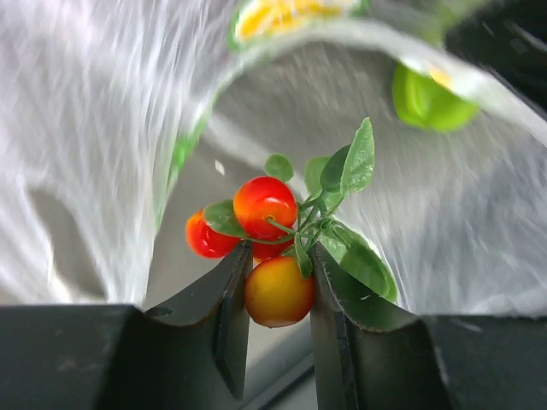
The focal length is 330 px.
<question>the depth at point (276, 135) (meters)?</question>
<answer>Looks like 0.207 meters.</answer>
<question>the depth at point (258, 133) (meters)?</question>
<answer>Looks like 0.206 meters.</answer>
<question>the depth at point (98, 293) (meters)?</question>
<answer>Looks like 0.210 meters.</answer>
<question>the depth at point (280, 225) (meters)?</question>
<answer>Looks like 0.128 meters.</answer>
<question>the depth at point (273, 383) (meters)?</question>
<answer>Looks like 0.244 meters.</answer>
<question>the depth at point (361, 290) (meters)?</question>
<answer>Looks like 0.090 meters.</answer>
